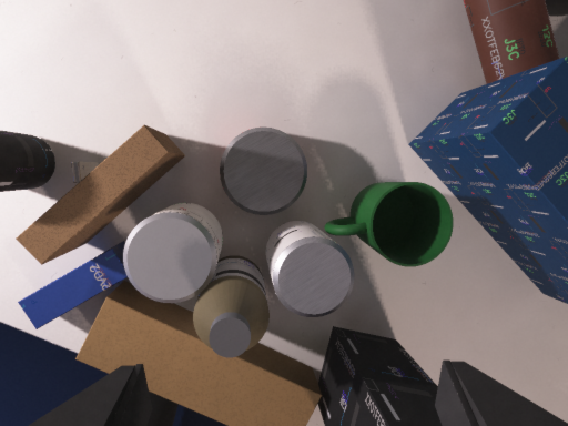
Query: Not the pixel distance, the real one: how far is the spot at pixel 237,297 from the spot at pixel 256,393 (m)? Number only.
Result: 0.125
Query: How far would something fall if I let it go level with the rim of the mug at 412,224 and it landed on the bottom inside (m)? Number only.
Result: 0.081
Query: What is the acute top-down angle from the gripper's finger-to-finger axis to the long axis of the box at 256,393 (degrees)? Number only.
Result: 28
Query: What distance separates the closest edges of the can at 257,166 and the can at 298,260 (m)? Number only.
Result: 0.016
